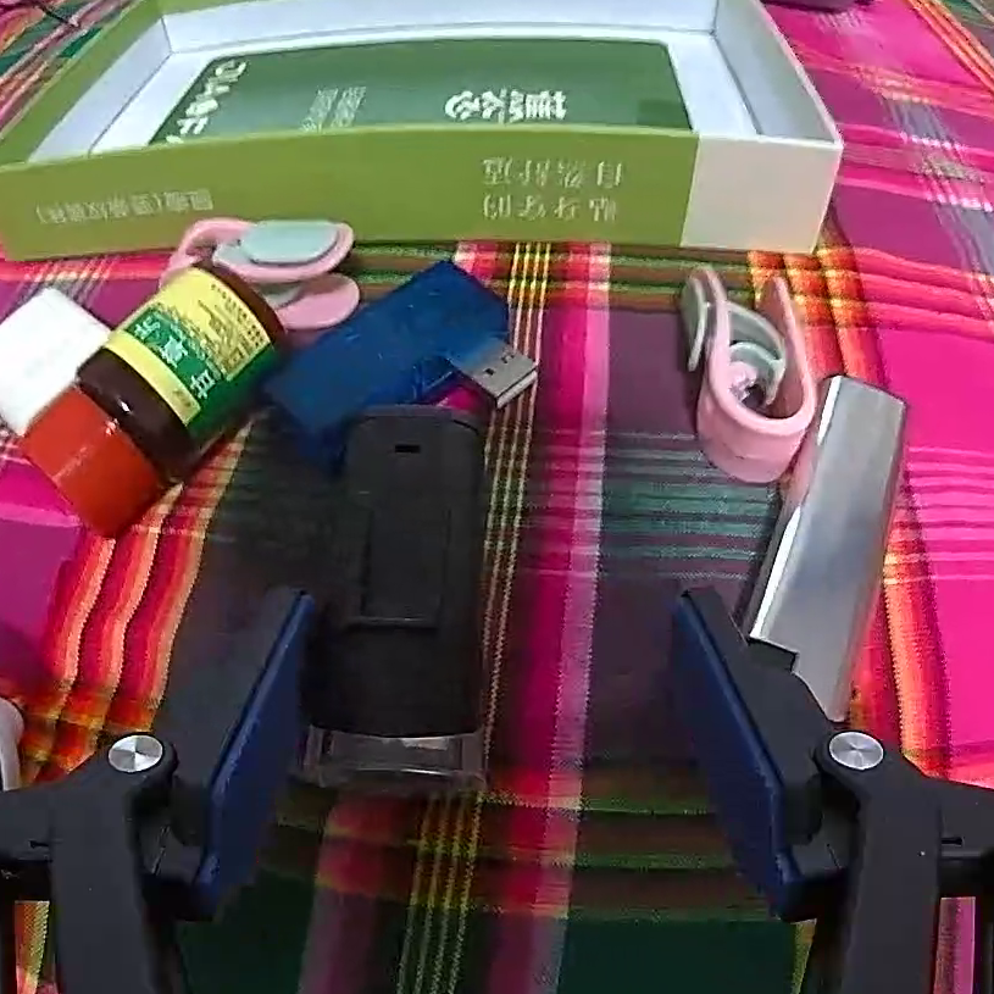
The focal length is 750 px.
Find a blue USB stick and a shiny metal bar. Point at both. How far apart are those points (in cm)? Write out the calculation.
Blue USB stick: at (396, 355), depth ≈ 14.8 cm
Shiny metal bar: at (829, 526), depth ≈ 12.5 cm
Offset across the image ≈ 8.6 cm
Depth offset = 14.8 - 12.5 = 2.3 cm
Distance = sqrt(offset across the image^2 + depth offset^2) = sqrt(8.6^2 + 2.3^2) = 8.9 cm
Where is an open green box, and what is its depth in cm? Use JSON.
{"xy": [372, 184], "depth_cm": 17.4}
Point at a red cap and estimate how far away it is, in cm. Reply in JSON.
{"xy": [96, 460], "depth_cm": 12.3}
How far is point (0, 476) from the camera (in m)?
0.150
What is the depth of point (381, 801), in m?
0.107
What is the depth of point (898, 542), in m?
0.131
